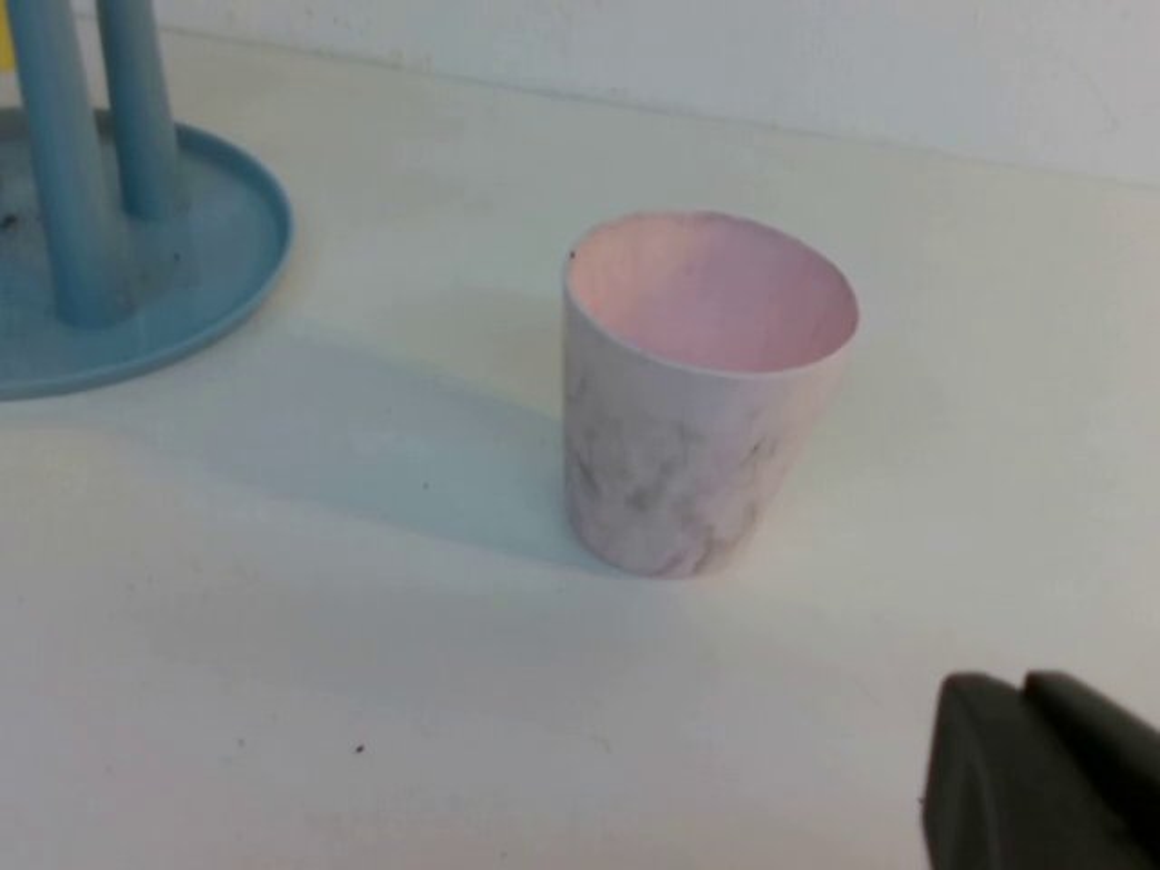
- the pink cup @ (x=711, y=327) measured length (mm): 99
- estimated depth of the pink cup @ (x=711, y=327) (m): 0.327
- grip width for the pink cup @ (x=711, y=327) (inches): 2.6
